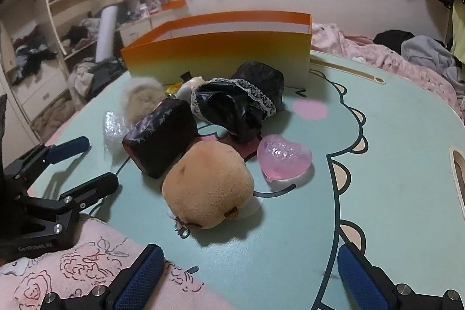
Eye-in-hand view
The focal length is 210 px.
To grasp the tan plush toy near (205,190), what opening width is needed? 51 mm
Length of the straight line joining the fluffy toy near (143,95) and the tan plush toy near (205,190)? 137 mm
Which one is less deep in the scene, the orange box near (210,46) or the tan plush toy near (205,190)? the tan plush toy
